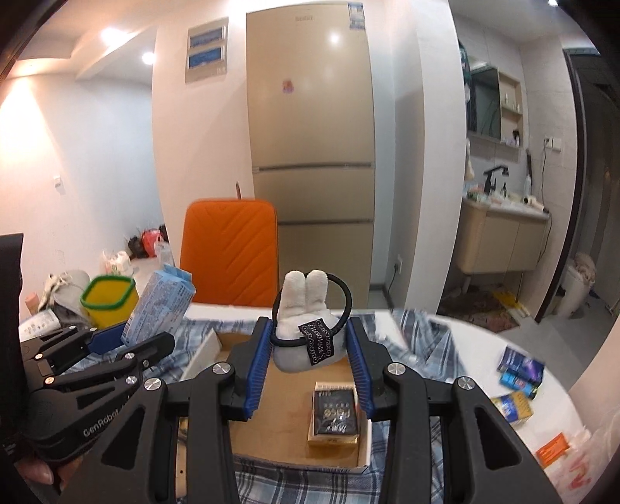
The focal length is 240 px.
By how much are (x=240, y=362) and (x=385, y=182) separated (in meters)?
1.556

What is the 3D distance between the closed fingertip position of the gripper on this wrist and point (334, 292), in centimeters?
107.1

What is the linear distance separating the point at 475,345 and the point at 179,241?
1924 mm

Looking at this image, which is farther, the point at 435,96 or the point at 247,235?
the point at 435,96

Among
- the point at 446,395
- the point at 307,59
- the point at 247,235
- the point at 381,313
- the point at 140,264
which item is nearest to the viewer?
the point at 446,395

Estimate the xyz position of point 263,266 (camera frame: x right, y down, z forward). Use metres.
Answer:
(-0.121, 0.013, 0.614)

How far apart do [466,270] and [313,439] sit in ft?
4.454

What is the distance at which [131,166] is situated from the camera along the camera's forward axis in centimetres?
224.8

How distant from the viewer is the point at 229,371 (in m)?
0.074

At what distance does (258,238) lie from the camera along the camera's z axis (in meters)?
0.610

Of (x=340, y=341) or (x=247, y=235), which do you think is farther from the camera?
(x=247, y=235)

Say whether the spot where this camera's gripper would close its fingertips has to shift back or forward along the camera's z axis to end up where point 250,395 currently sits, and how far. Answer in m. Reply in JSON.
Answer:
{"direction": "back", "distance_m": 0.060}

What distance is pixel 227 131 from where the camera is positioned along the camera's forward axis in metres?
1.304

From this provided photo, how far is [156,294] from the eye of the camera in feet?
0.535

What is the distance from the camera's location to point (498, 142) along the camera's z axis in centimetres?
114.3

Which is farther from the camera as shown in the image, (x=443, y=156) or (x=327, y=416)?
(x=443, y=156)

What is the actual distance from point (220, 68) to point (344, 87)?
980mm

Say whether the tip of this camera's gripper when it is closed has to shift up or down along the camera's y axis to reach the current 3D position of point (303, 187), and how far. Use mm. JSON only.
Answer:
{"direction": "up", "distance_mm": 347}

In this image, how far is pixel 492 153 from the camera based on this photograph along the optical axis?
47.85 inches

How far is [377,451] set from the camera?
0.669 feet

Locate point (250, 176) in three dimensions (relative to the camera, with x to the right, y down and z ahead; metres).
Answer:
(-0.383, -0.548, 1.443)

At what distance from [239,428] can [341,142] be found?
0.964 metres

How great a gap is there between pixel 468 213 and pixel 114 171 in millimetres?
3465

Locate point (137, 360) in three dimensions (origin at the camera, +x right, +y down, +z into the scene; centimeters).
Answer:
(-11.3, 6.5, 11.6)

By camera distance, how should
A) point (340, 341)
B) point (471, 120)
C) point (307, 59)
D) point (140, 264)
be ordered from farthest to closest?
1. point (140, 264)
2. point (471, 120)
3. point (307, 59)
4. point (340, 341)

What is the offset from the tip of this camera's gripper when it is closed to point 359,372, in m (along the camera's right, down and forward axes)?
(0.018, 0.006, -0.047)

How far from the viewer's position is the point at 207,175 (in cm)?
144.2
